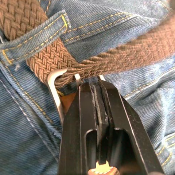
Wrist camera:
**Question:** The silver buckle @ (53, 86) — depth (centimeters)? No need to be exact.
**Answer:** approximately 9 cm

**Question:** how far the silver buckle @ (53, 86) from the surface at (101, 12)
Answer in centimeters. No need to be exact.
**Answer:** approximately 8 cm

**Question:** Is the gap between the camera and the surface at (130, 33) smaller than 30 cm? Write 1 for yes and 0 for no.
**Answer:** 1

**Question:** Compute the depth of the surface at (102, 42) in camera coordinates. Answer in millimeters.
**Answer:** approximately 122 mm

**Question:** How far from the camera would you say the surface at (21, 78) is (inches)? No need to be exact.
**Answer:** approximately 4 in

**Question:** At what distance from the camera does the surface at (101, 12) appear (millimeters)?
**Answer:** approximately 122 mm

